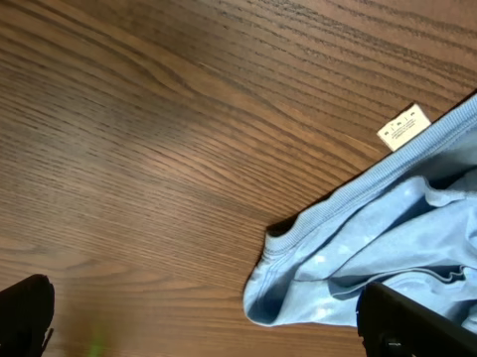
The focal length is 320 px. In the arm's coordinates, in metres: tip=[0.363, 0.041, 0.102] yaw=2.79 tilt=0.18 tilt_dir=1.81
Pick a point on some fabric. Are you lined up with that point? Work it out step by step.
Fabric: pixel (417, 229)
Where the gripper would land: (186, 128)
Error right in the image ≈ 0.165 m
Error up in the image ≈ -0.081 m
Image right, in the arm's axes = (cos(yaw), sin(yaw)) = (cos(2.79), sin(2.79)) = (-0.939, 0.344)
Image up, in the arm's axes = (-sin(yaw), cos(yaw)) = (-0.344, -0.939)
Move = error right × image right + error up × image up = 0.165 × (-0.939, 0.344) + (-0.081) × (-0.344, -0.939) = (-0.127, 0.133) m
Goal = tip + move = (0.363, 0.041) + (-0.127, 0.133) = (0.236, 0.174) m
Length of the move = √((-0.127)² + 0.133²) = 0.184 m
Lined up (within 0.02 m)? 0.184 ≥ 0.02, so no
